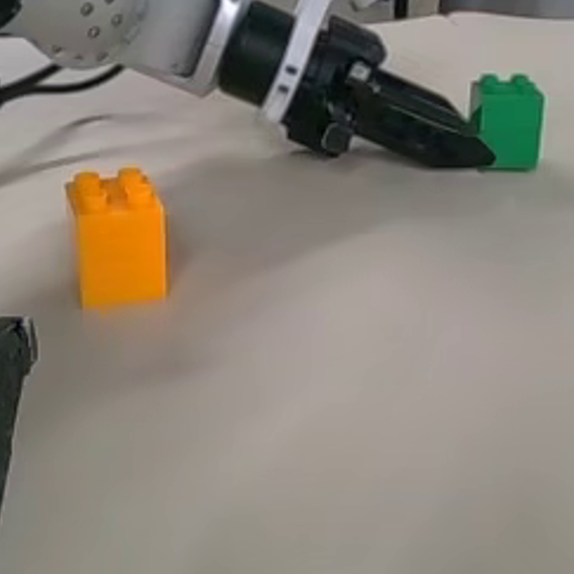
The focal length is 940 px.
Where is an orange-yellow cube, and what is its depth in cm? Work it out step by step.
Location: (114, 211)
Edge pixels: (112, 179), (128, 303)
Apparent size = sqrt((128 - 112)^2 + (303 - 179)^2) = 125 px
True size: about 4.7 cm
Depth = focal length * true size / apparent size = 940 * 4.7 / 125 = 35.3 cm
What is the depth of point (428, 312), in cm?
35.1
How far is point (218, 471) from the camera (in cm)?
26.8
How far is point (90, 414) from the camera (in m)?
0.288
